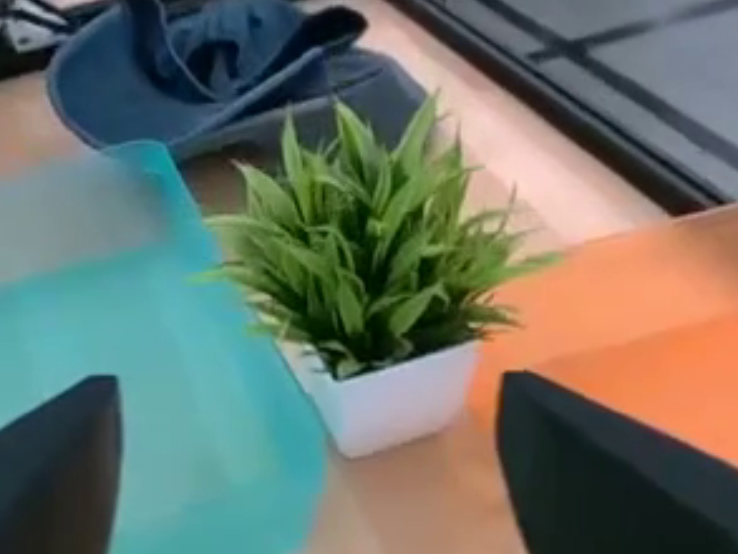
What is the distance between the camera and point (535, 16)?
101.02 inches

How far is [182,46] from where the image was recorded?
0.60 metres

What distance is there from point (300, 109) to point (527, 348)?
207 mm

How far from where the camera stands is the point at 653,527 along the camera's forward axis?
3.06 inches

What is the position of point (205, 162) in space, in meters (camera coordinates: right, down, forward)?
(-0.117, -0.081, 0.562)

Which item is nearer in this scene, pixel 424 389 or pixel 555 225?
pixel 424 389

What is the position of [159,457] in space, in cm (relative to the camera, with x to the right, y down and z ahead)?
(-10.2, 8.8, 38.5)

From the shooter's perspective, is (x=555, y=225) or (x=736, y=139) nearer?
(x=555, y=225)

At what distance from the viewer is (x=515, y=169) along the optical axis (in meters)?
0.55

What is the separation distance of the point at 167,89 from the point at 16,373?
0.788ft

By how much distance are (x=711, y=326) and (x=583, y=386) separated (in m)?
0.08

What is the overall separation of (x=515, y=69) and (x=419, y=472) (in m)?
0.34

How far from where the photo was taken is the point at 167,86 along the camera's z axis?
564 millimetres

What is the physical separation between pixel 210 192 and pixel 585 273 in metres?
0.25

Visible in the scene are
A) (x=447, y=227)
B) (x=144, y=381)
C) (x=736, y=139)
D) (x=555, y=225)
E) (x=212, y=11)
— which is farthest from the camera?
(x=736, y=139)

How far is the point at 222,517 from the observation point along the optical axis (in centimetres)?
29.9

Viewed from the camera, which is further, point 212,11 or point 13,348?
point 212,11

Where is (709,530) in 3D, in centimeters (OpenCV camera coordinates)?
(2.7, 2.0, 7.1)

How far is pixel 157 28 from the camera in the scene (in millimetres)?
575

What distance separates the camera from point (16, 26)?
67.0 centimetres

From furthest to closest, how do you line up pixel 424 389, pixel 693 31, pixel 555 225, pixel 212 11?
pixel 693 31 > pixel 212 11 > pixel 555 225 > pixel 424 389

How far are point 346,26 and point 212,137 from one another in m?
0.14

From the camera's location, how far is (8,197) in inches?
17.46
